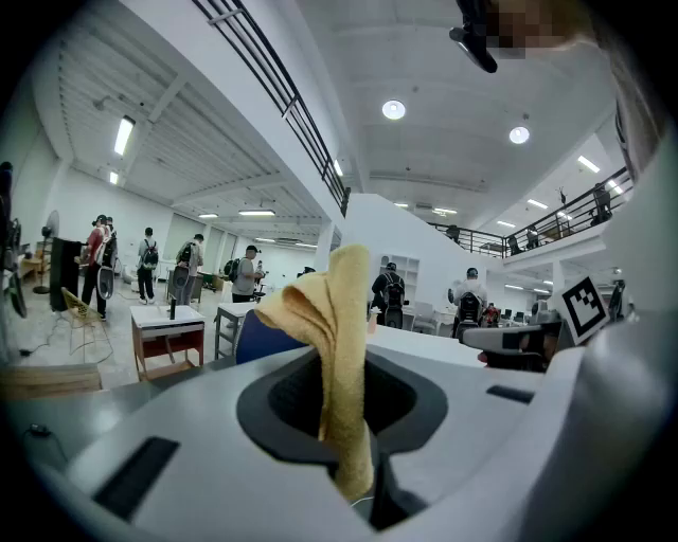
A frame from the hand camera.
line length point (345, 214) to point (402, 233) (meters) = 1.7
less depth (point (391, 169) vs point (402, 233)) = point (402, 233)
depth to point (403, 231) (meters) = 4.0
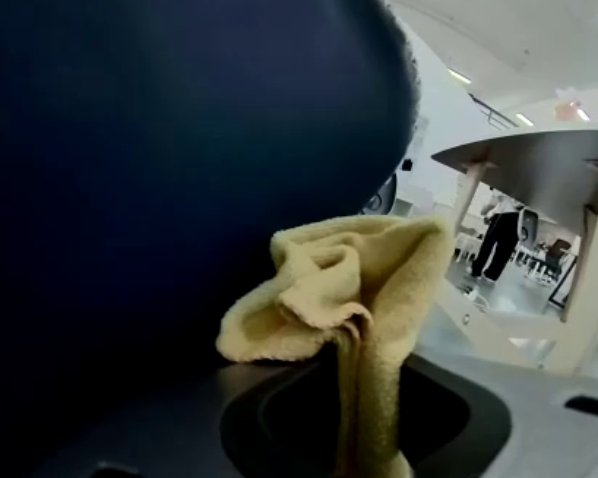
line length point (453, 157) to point (499, 301) (meters) = 2.1
less depth (point (446, 50) vs point (424, 75)) = point (424, 75)
depth to point (467, 252) (meters) = 2.8
